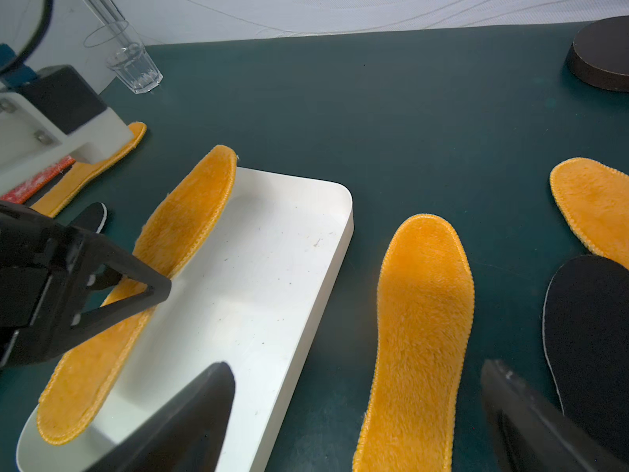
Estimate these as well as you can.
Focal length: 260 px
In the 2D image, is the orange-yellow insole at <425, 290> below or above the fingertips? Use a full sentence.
In the 2D image, the orange-yellow insole at <425, 290> is above the fingertips.
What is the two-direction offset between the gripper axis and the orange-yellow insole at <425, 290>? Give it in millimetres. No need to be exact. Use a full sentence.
To center the orange-yellow insole at <425, 290> on the tool axis, the gripper moves 66 millimeters to the right and 56 millimeters down.
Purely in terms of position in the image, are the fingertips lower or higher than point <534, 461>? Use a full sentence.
In the image, the fingertips appear higher than point <534, 461>.
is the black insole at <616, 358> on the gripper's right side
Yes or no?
yes
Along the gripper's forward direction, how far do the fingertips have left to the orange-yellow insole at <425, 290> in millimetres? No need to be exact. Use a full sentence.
The forward offset of the orange-yellow insole at <425, 290> from the gripper's fingertips along the approach axis is 120 millimeters.
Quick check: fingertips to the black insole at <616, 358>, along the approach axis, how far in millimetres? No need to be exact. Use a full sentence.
The black insole at <616, 358> lies ahead of the gripper tips, along the gripper axis, by 68 millimeters.
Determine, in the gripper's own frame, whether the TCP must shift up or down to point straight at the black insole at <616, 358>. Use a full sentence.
For pointing at the black insole at <616, 358>, the required vertical shift in the end effector's frame is down.
